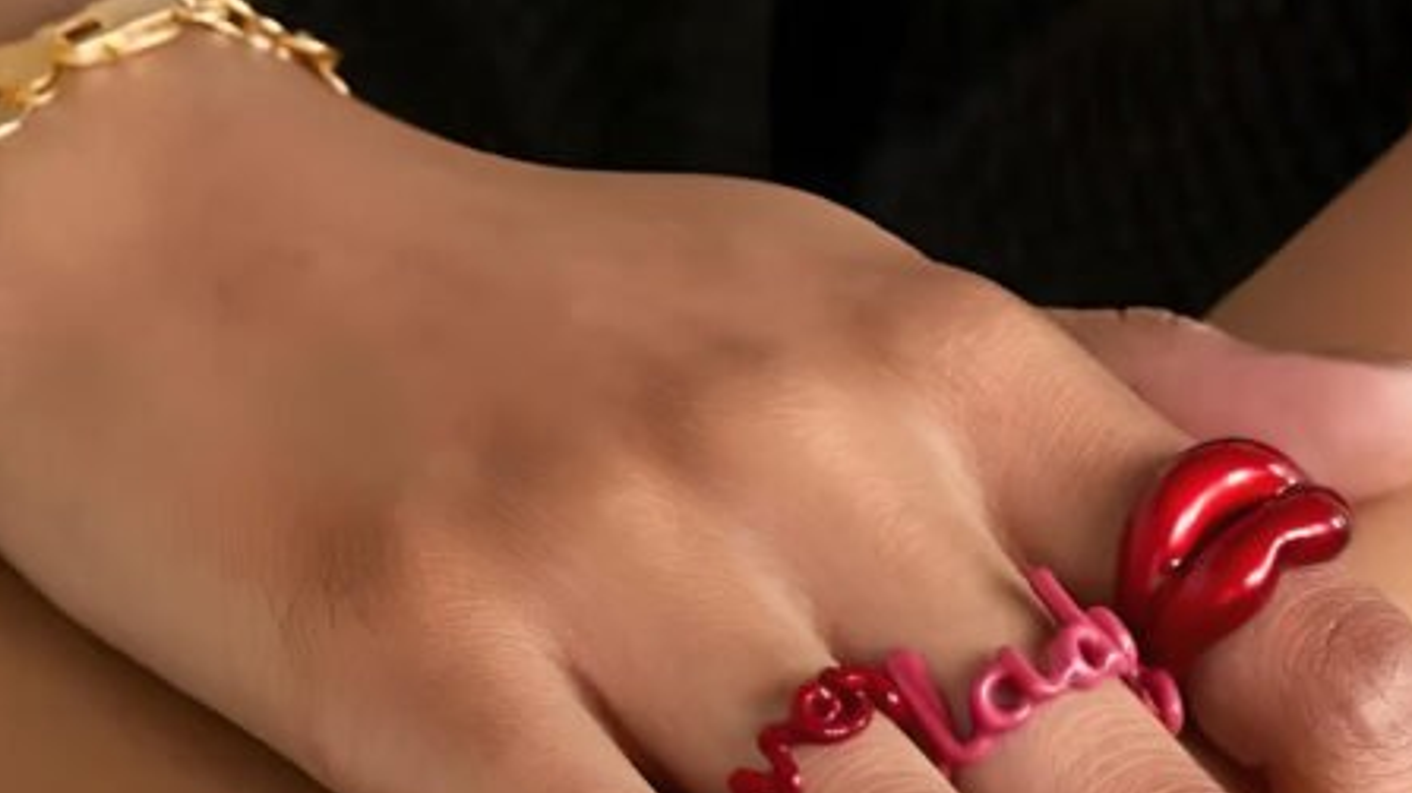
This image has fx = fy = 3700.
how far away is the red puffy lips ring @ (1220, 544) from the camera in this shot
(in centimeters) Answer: 30.5 cm
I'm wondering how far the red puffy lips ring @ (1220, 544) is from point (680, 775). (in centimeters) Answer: 4.8 cm
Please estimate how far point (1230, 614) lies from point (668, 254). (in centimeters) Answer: 6.8 cm
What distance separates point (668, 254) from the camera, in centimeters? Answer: 34.0 cm
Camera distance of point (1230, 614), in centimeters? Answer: 30.2 cm
